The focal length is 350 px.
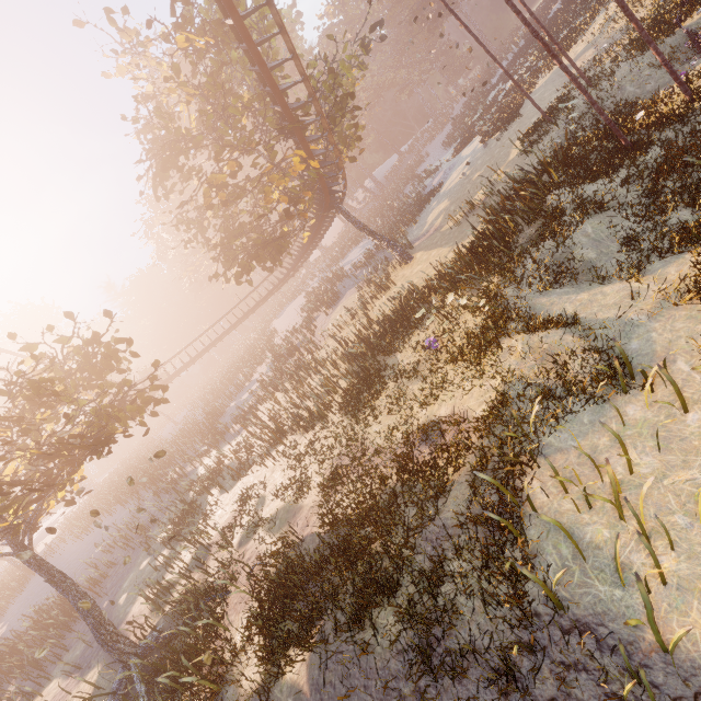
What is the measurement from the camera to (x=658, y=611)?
4566 millimetres

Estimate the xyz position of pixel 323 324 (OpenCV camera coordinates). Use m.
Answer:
(-2.23, -2.14, 29.16)

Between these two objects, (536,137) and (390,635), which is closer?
(390,635)

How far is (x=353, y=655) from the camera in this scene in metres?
7.05

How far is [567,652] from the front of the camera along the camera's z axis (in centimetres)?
478

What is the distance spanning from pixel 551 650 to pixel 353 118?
25.5 meters

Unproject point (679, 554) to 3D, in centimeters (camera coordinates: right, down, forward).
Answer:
(467, 290, 497)

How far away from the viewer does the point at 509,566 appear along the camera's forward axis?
19.3 feet

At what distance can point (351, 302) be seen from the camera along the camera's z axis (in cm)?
2828

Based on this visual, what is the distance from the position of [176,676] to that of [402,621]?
7.92 metres

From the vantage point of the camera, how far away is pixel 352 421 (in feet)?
47.6

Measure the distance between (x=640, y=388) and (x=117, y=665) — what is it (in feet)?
62.2

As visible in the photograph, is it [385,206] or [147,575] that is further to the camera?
[385,206]

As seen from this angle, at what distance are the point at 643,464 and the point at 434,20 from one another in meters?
66.3

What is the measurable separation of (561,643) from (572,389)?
4.99 metres

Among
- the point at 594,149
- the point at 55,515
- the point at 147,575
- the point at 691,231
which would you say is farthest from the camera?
the point at 55,515

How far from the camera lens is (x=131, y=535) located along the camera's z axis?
21.6 m

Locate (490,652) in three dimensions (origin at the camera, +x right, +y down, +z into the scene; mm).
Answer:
(2162, 4671, 5426)

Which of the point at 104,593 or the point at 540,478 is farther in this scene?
the point at 104,593

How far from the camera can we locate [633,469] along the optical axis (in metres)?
6.31

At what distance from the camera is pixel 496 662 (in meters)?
5.28

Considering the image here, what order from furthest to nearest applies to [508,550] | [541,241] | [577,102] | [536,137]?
[536,137]
[577,102]
[541,241]
[508,550]

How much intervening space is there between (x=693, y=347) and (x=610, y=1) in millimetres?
30681
